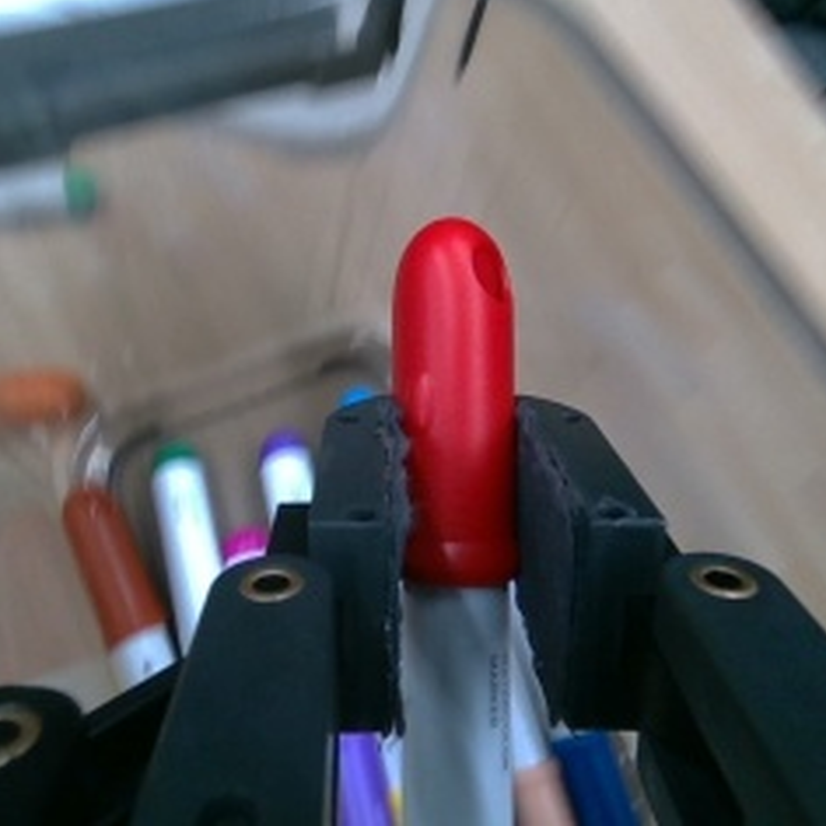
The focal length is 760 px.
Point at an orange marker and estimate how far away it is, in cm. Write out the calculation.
Position in the image: (120, 589)
Endpoints: (91, 592), (144, 573)
Apparent span = sqrt((144 - 91)^2 + (592 - 573)^2) = 56 px
Actual span: about 1.5 cm
Depth = focal length * actual span / apparent span = 760 * 1.5 / 56 = 20.4 cm
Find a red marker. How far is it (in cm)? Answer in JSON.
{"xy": [449, 306], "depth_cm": 10.1}
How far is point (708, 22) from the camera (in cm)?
37.8
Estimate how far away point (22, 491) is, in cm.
23.1
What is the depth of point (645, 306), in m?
0.301
